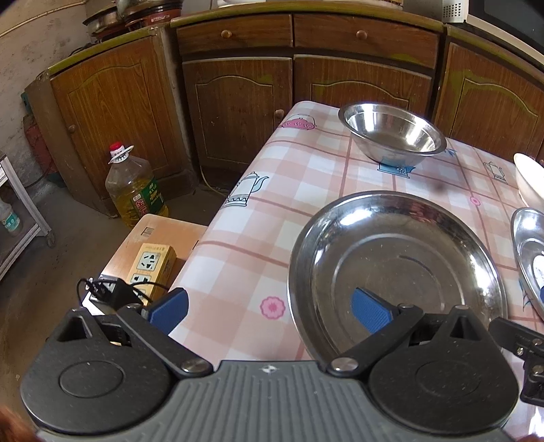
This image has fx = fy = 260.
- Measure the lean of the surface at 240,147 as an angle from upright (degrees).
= 2
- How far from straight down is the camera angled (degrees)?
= 44
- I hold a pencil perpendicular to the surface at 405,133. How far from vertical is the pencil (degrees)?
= 44
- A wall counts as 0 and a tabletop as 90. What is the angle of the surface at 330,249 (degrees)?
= 54
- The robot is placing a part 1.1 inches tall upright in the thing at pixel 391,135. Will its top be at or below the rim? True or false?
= true
